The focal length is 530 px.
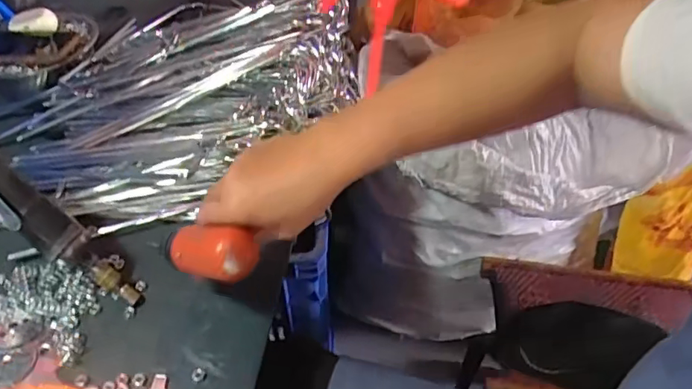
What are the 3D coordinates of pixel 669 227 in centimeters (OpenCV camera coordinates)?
(48.7, 5.1, 85.0)

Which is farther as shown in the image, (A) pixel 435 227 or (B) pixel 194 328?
(A) pixel 435 227

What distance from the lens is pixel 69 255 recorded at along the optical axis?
45.4 centimetres

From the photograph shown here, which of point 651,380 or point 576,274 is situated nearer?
point 651,380

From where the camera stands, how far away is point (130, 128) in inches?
24.75

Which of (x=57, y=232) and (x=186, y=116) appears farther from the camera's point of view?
(x=186, y=116)

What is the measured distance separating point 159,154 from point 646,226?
726 millimetres

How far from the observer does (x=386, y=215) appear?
824 millimetres

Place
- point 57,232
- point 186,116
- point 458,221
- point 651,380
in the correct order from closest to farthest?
1. point 651,380
2. point 57,232
3. point 186,116
4. point 458,221

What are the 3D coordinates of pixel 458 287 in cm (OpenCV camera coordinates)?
(18.1, 15.1, 88.0)

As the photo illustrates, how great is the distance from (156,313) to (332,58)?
363 mm

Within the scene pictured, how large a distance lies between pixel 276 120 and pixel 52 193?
11.03 inches

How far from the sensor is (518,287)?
808mm

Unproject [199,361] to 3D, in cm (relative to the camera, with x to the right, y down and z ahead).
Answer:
(-12.6, 14.4, 44.3)

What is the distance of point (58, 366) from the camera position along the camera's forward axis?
17.07 inches

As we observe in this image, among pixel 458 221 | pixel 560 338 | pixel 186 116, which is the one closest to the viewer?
pixel 186 116

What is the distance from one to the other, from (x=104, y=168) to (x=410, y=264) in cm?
48.8

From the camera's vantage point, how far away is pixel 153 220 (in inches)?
22.37

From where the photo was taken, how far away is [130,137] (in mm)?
616

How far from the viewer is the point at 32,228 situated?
44.8cm

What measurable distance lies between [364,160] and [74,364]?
0.305m

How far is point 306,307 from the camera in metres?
0.812

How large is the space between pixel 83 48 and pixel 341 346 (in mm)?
718
